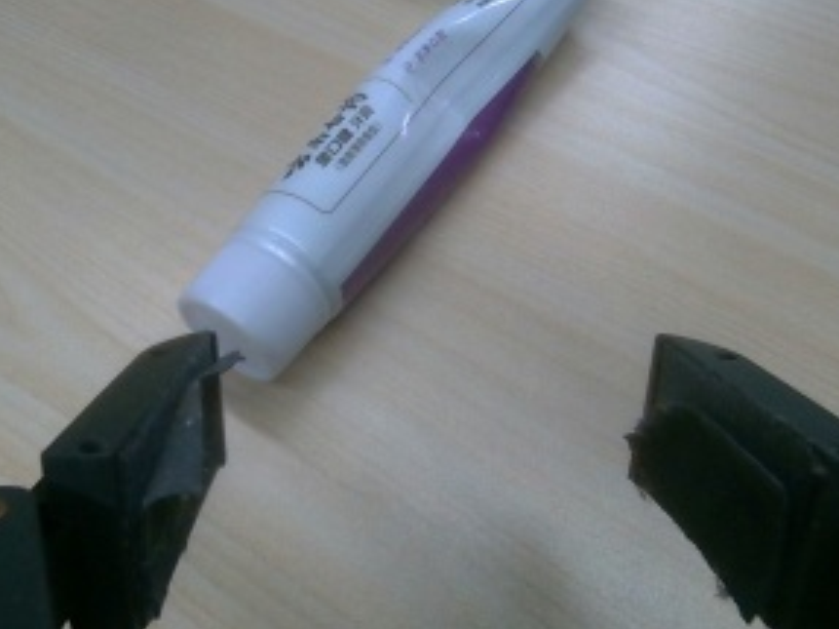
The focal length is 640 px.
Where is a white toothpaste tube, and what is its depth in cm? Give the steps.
Pixel: (372, 174)
Edges: (340, 106), (442, 194)
Size in the image = sqrt((442 - 340)**2 + (194 - 106)**2) = 135 px
Physical size ~ 3.3 cm
Depth = focal length * physical size / size in the image = 640 * 3.3 / 135 = 15.6 cm
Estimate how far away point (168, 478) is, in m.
0.074
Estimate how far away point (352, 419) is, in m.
0.144
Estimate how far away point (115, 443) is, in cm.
6.5
